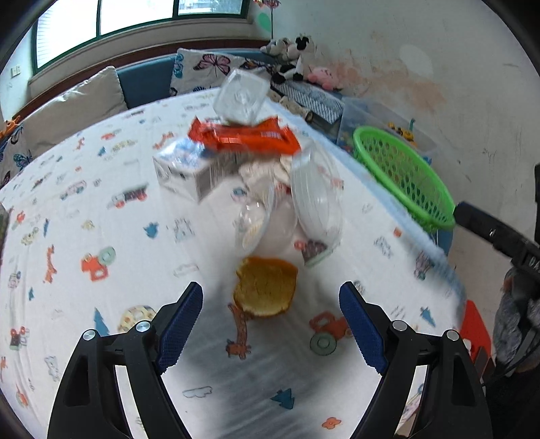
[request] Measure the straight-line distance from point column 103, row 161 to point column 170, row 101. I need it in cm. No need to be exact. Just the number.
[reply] 24
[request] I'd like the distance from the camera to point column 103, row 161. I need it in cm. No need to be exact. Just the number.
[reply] 24
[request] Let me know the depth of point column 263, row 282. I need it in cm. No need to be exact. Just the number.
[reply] 15
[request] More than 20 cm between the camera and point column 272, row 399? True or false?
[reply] False
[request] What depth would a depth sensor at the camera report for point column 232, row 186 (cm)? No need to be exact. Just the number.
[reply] 23
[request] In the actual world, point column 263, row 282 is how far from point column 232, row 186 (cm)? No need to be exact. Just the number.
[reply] 13
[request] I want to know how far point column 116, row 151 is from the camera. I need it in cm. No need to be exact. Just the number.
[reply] 25
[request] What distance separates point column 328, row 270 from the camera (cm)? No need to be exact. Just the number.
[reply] 19
